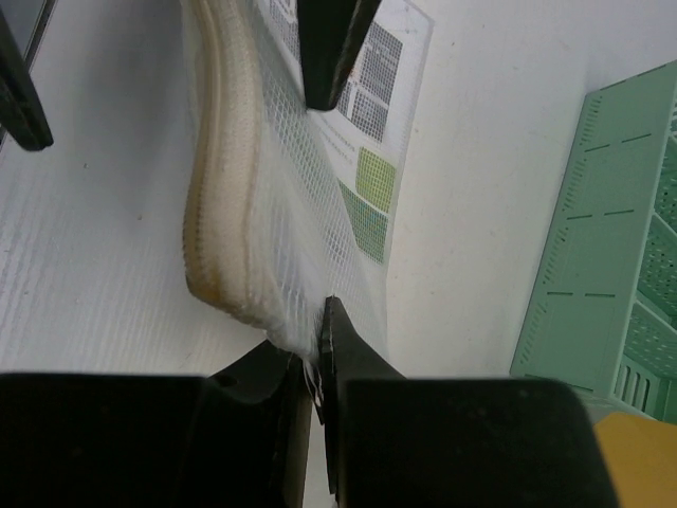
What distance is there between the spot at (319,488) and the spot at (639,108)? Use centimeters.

Straight line: 47.4 cm.

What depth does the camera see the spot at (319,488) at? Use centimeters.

Somewhere near 7.4 cm.

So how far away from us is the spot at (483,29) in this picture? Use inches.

Somewhere near 14.9 in.

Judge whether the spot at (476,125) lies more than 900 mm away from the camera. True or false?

false

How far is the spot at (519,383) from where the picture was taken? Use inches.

Around 1.4 in.

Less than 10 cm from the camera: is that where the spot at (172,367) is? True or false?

false

